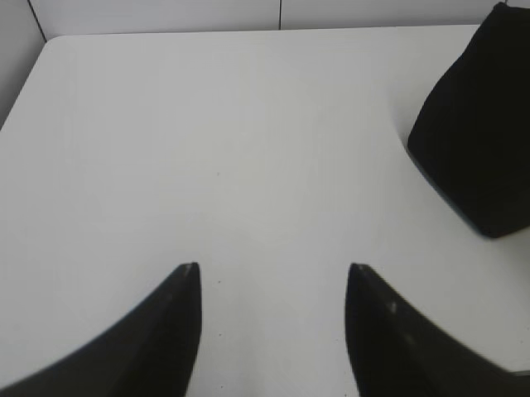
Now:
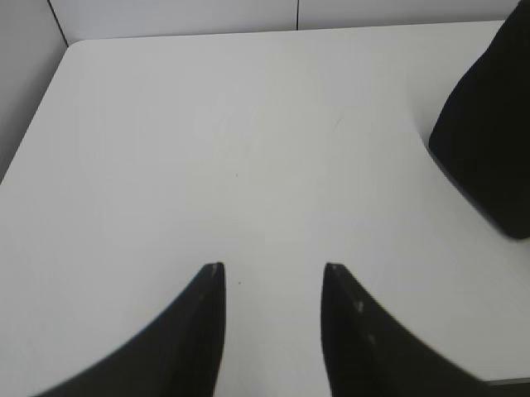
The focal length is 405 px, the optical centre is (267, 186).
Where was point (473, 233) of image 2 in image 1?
[449, 232]
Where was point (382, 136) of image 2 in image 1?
[362, 136]
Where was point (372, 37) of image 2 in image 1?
[353, 38]
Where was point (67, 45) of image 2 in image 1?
[45, 40]
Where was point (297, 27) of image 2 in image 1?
[280, 27]
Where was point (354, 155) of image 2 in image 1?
[335, 155]
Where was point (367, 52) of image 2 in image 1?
[348, 53]
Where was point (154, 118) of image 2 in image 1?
[134, 116]
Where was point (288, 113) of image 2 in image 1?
[270, 112]
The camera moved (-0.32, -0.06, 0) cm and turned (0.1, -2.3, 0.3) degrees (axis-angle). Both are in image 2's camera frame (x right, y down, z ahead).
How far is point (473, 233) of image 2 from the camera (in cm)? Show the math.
Same point in image 1: (449, 232)
Lens distortion: small
Without the rotation = (449, 232) rotated by (-0.1, 2.3, -0.3) degrees = (469, 233)
Shift in x = 469 - 473 = -4 px, too small to triangulate
Depth: about 39.7 cm
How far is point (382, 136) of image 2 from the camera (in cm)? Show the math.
Same point in image 1: (362, 136)
Lens distortion: small
Without the rotation = (362, 136) rotated by (-0.1, 2.3, -0.3) degrees = (379, 136)
Shift in x = 379 - 382 = -3 px, too small to triangulate
Depth: about 49.8 cm
